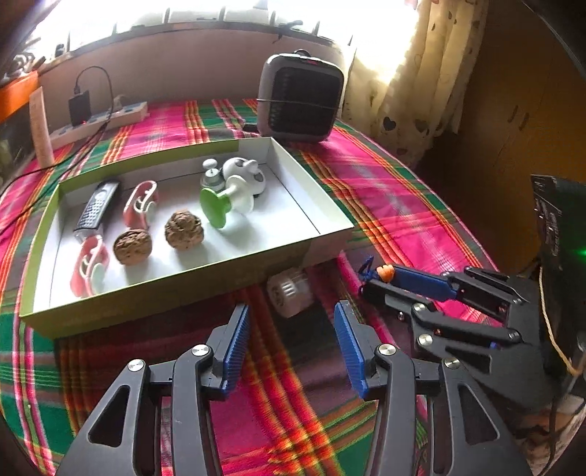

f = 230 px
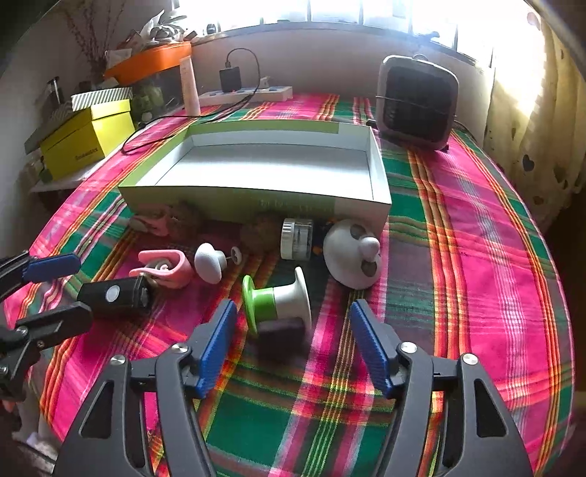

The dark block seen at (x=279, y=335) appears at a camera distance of 12 cm.
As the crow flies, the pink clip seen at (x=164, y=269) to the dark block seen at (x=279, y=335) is 8 cm.
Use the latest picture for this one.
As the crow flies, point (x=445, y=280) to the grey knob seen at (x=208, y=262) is 16 cm.
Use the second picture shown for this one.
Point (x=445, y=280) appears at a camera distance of 13 cm.
